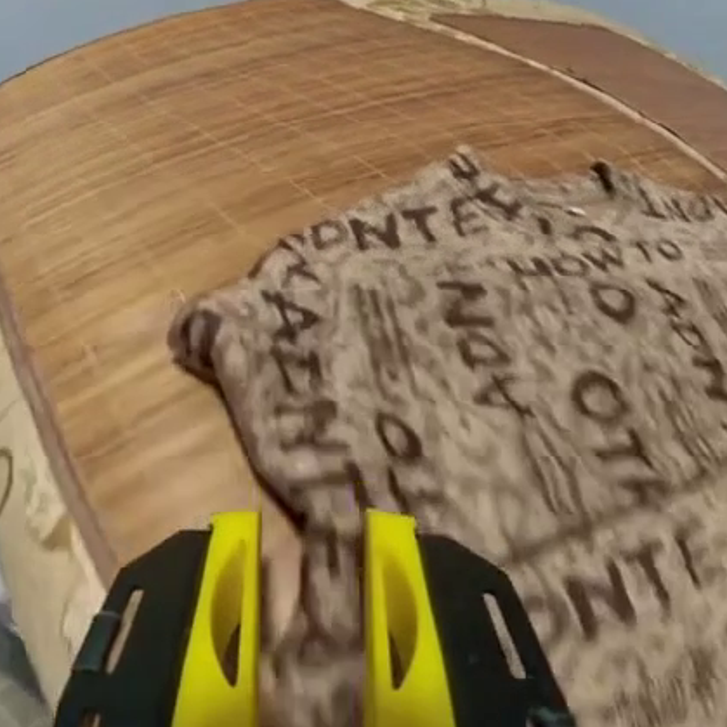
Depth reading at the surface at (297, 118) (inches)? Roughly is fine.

23 in

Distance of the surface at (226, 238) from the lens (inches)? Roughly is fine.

17 in

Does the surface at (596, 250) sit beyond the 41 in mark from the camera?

No

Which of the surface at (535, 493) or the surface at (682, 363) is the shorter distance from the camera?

The surface at (535, 493)

